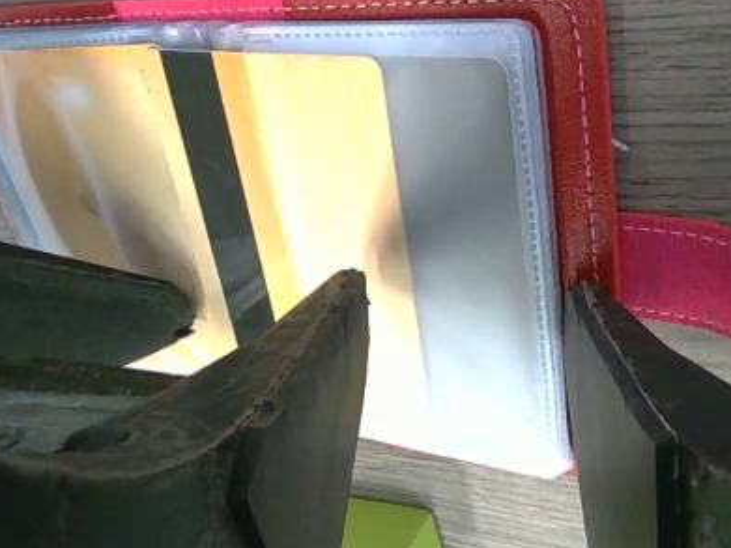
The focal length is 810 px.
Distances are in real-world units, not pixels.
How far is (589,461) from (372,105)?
70mm

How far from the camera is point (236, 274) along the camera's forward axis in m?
0.183

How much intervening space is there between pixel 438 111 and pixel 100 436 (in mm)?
78

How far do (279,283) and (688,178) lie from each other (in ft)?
0.290

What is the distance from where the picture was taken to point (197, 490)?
0.208ft

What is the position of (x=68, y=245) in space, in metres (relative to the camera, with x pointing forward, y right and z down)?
(0.208, -0.071, -0.007)

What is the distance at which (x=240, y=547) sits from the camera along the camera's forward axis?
75 millimetres

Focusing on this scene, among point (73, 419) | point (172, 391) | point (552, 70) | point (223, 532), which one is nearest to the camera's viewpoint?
point (223, 532)

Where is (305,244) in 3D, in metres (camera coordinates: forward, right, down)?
(0.167, -0.011, -0.006)

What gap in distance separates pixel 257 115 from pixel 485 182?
0.048m

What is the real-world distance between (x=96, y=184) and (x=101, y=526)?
0.493 ft

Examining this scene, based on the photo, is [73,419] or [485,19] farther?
[73,419]

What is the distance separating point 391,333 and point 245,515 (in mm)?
94

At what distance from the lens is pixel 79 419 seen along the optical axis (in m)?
0.161

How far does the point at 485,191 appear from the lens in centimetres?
13.8

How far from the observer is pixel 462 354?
6.30 inches

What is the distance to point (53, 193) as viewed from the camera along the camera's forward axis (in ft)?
0.658

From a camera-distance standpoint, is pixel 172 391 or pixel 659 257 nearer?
pixel 172 391

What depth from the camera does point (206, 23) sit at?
0.156 metres

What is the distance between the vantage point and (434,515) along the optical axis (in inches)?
8.22

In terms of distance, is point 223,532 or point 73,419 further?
point 73,419

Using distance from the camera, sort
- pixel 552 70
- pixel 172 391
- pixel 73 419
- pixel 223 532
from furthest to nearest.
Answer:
pixel 73 419, pixel 552 70, pixel 172 391, pixel 223 532

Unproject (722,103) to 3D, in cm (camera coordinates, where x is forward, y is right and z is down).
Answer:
(11.9, 5.6, -2.7)
